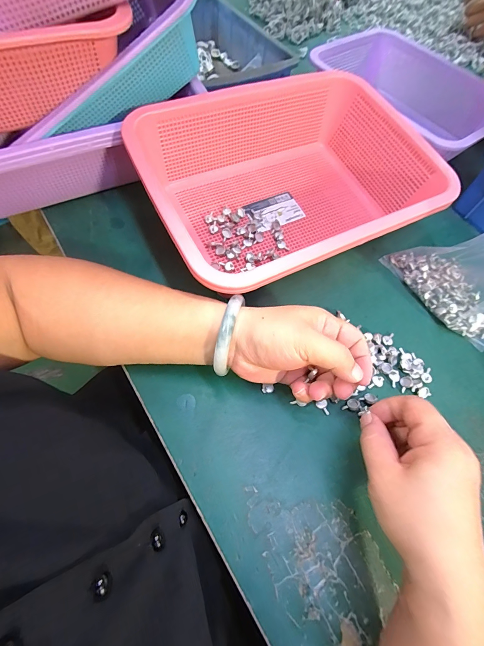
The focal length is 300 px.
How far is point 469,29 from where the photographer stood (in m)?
0.635

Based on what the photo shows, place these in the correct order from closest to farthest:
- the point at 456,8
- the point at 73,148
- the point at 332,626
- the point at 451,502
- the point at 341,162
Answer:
the point at 451,502 < the point at 332,626 < the point at 73,148 < the point at 341,162 < the point at 456,8

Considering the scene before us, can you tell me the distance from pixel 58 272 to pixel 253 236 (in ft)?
0.650

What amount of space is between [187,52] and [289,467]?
1.379ft

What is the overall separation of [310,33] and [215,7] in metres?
0.218

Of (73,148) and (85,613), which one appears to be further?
(73,148)

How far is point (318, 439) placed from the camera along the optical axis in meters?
0.269

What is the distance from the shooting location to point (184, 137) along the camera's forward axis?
0.337 metres

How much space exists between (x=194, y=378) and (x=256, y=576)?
0.521 ft

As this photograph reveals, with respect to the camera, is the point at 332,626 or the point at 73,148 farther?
the point at 73,148

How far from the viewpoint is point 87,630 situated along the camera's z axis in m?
0.144

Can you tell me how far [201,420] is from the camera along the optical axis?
10.59 inches

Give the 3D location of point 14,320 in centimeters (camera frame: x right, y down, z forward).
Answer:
(-18.0, -0.2, 23.8)

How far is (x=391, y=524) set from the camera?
0.185 metres

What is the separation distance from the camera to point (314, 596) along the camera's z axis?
0.716ft

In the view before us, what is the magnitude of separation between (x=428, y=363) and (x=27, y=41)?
0.439m

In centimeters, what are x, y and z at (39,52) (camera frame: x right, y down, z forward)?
(-16.0, -21.2, 23.7)

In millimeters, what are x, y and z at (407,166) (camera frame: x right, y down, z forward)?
(193, -182, 351)

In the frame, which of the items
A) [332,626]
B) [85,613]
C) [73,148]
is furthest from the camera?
[73,148]

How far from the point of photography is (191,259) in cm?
24.3

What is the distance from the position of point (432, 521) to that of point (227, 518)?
0.467 feet

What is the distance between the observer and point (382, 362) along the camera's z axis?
300mm

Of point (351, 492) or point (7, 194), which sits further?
point (7, 194)
